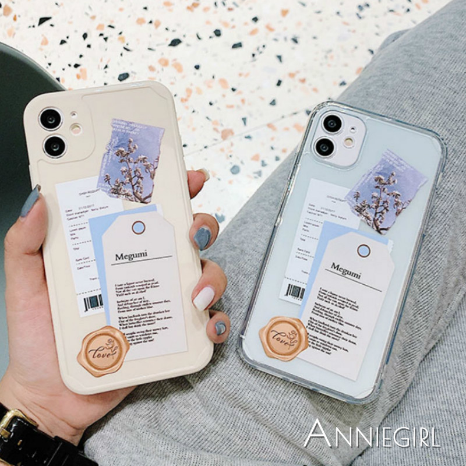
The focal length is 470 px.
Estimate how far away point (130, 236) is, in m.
0.237
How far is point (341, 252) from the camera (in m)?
0.251
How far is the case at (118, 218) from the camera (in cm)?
24.3
